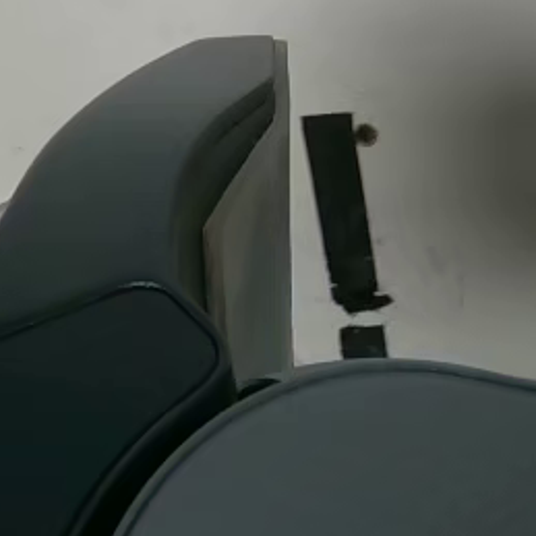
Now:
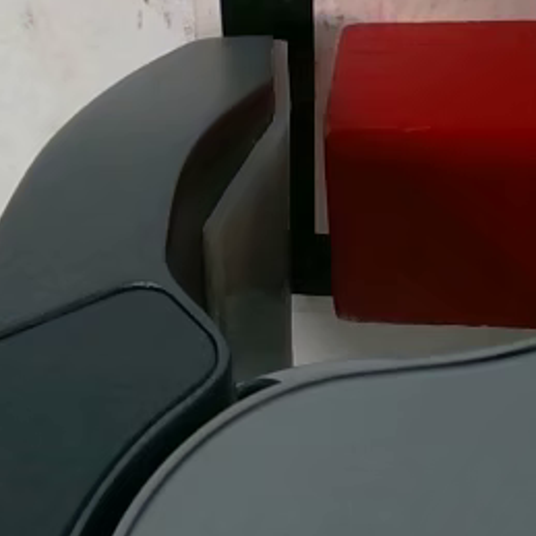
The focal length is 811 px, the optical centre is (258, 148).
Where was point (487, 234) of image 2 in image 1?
out of view
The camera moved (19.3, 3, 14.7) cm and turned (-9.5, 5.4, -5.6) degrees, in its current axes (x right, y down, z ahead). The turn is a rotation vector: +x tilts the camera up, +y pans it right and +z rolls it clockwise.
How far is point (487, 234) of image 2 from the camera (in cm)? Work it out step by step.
Same point in image 1: out of view, so can't triangulate
Estimated depth ≈ 12.1 cm
